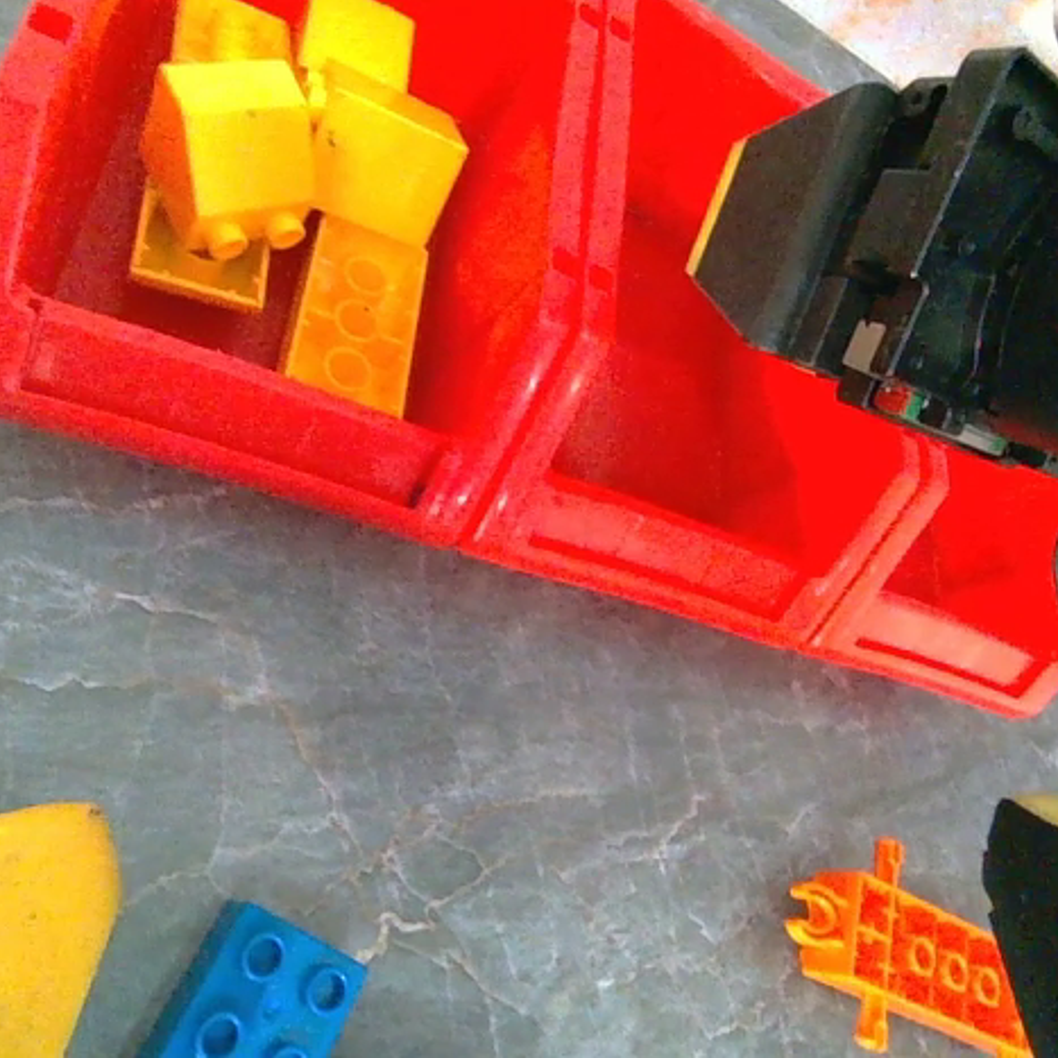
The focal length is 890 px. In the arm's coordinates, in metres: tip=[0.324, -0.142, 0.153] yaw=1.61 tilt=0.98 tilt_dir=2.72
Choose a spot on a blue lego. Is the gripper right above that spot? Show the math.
Blue lego: pixel (261, 997)
Going straight down, the gripper lands at: (212, 867)
Gap right in the image ≈ 0.008 m
Gap up in the image ≈ -0.026 m
Image right, in the arm's axes = (cos(yaw), sin(yaw)) = (cos(1.61), sin(1.61)) = (-0.039, 0.999)
Image up, in the arm's axes = (-sin(yaw), cos(yaw)) = (-0.999, -0.039)
Move = gap right · image right + gap up · image up = 0.008 · (-0.039, 0.999) + (-0.026) · (-0.999, -0.039) = (0.026, 0.009) m
Goal = tip + move = (0.324, -0.142) + (0.026, 0.009) = (0.350, -0.133) m
Distance to move = √(0.026² + 0.009²) = 0.028 m
Lined up (within 0.02 m)? 0.028 ≥ 0.02, so no
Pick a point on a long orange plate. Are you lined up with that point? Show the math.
Long orange plate: pixel (914, 957)
Going straight down, the gripper lands at: (212, 867)
Gap right in the image ≈ 0.210 m
Gap up in the image ≈ -0.027 m
Image right, in the arm's axes = (cos(yaw), sin(yaw)) = (cos(1.61), sin(1.61)) = (-0.039, 0.999)
Image up, in the arm's axes = (-sin(yaw), cos(yaw)) = (-0.999, -0.039)
Move = gap right · image right + gap up · image up = 0.210 · (-0.039, 0.999) + (-0.027) · (-0.999, -0.039) = (0.019, 0.211) m
Goal = tip + move = (0.324, -0.142) + (0.019, 0.211) = (0.343, 0.069) m
Distance to move = √(0.019² + 0.211²) = 0.212 m
Lined up (within 0.02 m)? 0.212 ≥ 0.02, so no
